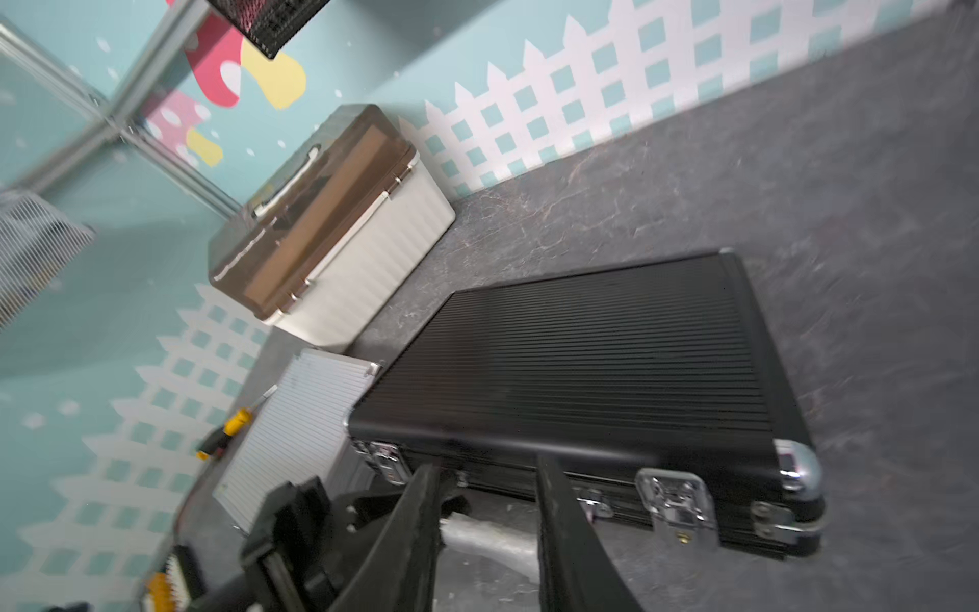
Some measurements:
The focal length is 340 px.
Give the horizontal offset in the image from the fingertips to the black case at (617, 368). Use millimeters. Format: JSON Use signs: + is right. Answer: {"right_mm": 89}
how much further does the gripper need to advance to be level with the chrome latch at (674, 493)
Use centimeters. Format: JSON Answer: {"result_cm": 4}
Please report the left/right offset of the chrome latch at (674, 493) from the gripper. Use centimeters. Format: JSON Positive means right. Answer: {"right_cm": 9}
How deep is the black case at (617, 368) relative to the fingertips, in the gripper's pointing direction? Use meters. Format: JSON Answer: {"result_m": 0.12}
